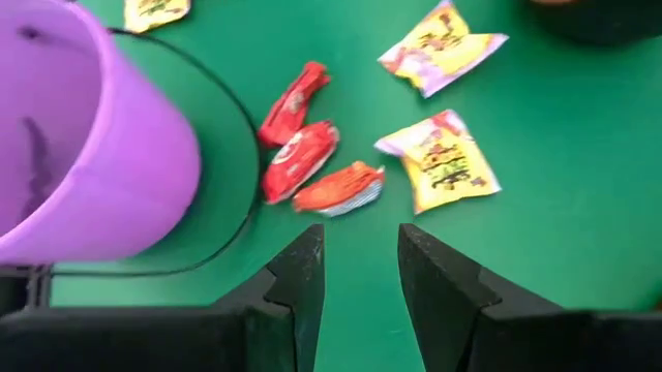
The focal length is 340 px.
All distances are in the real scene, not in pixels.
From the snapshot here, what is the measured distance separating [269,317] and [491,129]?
272 mm

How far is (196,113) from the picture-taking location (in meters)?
0.326

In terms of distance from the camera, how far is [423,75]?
0.279 metres

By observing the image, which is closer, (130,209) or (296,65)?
(130,209)

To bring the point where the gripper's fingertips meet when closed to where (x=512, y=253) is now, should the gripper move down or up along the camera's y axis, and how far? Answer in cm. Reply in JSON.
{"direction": "down", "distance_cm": 3.1}

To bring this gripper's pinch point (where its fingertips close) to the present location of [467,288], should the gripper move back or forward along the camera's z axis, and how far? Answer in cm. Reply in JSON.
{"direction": "back", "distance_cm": 4.4}

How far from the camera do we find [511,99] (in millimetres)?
276

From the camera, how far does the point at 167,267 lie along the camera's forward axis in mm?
285

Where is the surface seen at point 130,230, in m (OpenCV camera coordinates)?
(-0.136, 0.031, 0.228)

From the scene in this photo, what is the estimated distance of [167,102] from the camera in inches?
10.16

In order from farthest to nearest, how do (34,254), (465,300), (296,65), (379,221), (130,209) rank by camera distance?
1. (296,65)
2. (379,221)
3. (130,209)
4. (34,254)
5. (465,300)

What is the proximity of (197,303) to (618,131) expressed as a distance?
13.96 inches

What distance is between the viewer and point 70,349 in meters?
0.035

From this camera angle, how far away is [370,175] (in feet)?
0.831

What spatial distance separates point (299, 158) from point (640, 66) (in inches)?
11.04

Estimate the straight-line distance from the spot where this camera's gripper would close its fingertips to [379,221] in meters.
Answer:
0.159

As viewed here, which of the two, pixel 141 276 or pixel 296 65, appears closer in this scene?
pixel 141 276

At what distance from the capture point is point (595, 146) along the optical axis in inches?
10.01

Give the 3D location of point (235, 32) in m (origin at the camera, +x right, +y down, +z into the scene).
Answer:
(-0.098, -0.157, 0.346)

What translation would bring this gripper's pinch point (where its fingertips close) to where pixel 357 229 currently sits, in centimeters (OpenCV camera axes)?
(1.1, 1.7, 15.8)

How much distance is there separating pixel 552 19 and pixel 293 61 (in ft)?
0.720

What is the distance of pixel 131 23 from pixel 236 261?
295 millimetres

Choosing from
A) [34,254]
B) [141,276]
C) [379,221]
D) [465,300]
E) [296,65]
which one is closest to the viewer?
[465,300]

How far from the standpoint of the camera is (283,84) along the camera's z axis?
1.041 ft

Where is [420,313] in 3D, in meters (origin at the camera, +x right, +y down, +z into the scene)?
(0.024, 0.034, 0.089)

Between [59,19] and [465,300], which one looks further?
[59,19]

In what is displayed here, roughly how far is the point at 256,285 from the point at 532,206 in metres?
0.247
